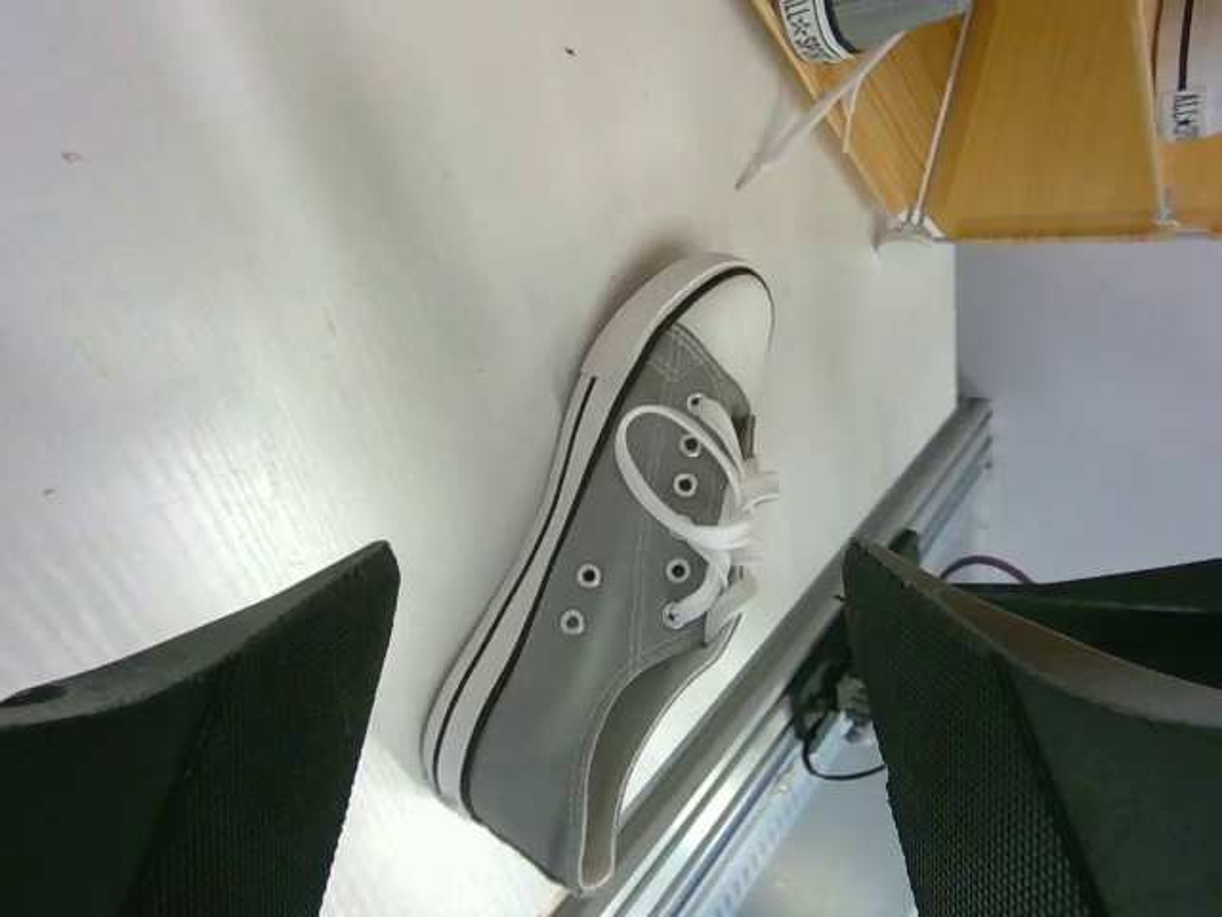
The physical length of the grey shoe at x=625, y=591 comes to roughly 24cm.
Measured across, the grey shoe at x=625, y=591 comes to 9cm.
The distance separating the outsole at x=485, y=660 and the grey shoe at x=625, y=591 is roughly 6cm.
